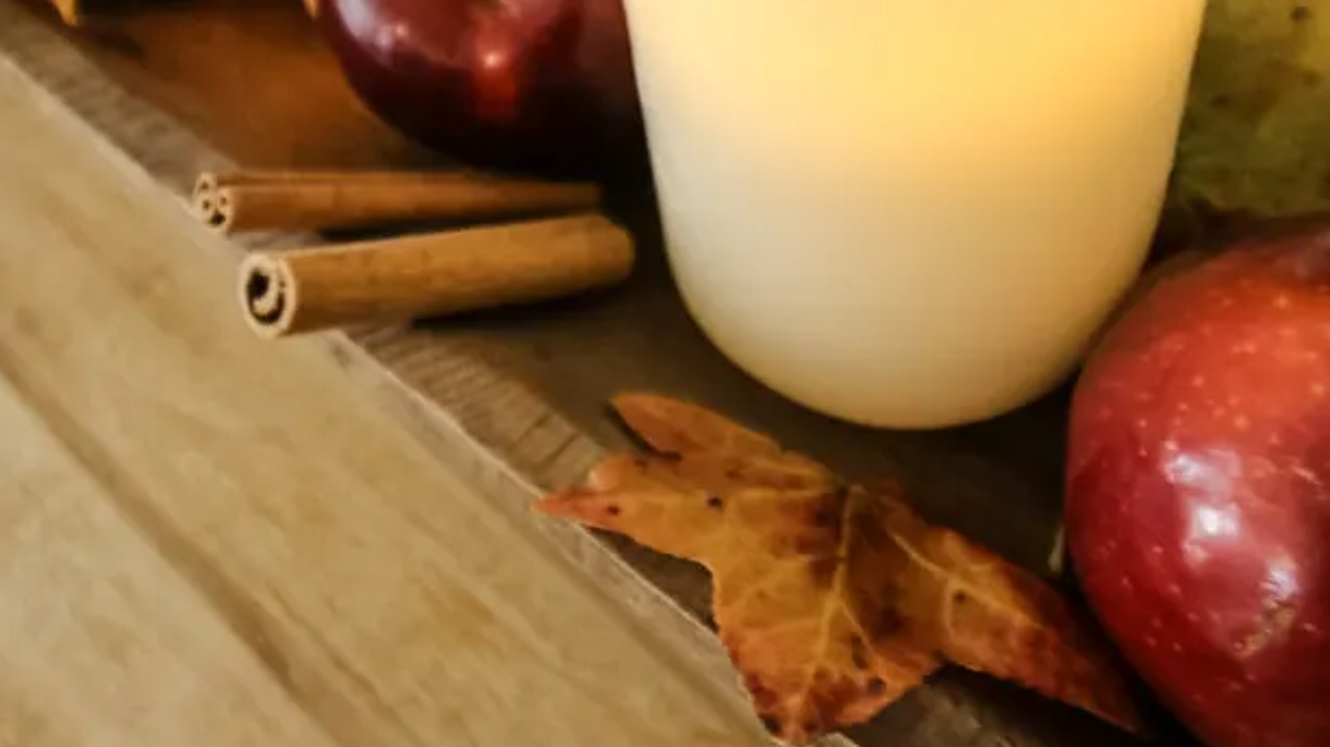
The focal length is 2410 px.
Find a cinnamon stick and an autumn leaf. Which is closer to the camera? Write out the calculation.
Cinnamon stick: pixel (372, 200), depth ≈ 39.3 cm
Autumn leaf: pixel (833, 578), depth ≈ 33.8 cm
Comparison: 33.8 < 39.3
Closer to the camera: autumn leaf
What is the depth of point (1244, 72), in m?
0.38
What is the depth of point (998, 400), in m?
0.37
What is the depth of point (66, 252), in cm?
48.2
